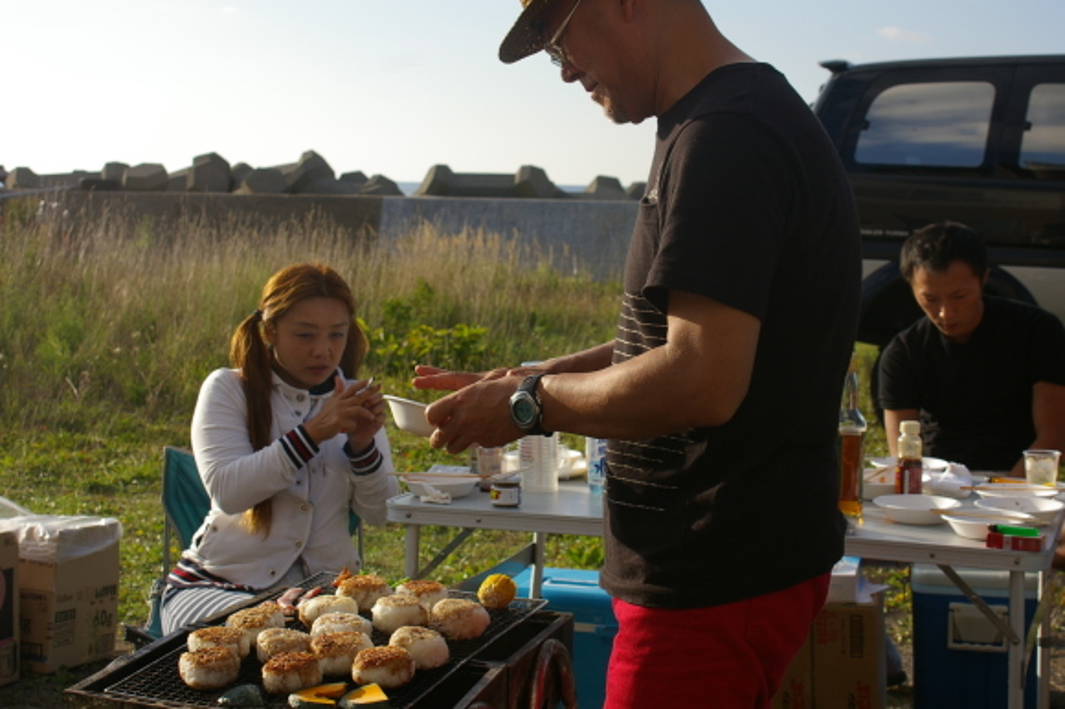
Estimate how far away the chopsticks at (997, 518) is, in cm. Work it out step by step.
Opposite edges: (931, 510), (1039, 520)
Physical span: about 29.7 cm
Span in the image = sqrt((1039 - 931)^2 + (520 - 510)^2) = 108 px
Focal length: about 1150 px
Distance = focal length * physical span / span in the image = 1150 * 29.7 / 108 = 316.2 cm
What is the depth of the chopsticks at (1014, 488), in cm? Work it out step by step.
Opposite edges: (971, 486), (1058, 490)
Physical span: about 27.4 cm
Span in the image = sqrt((1058 - 971)^2 + (490 - 486)^2) = 87 px
Distance = focal length * physical span / span in the image = 1150 * 27.4 / 87 = 362.2 cm
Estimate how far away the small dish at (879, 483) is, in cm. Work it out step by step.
Opposite edges: (871, 468), (871, 500)
Physical span: about 10.0 cm
Span in the image = 500 - 468 = 32 px
Distance = focal length * physical span / span in the image = 1150 * 10.0 / 32 = 359.4 cm
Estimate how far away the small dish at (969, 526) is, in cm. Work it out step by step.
Opposite edges: (942, 515), (994, 523)
Physical span: about 13.9 cm
Span in the image = sqrt((994 - 942)^2 + (523 - 515)^2) = 53 px
Distance = focal length * physical span / span in the image = 1150 * 13.9 / 53 = 301.6 cm
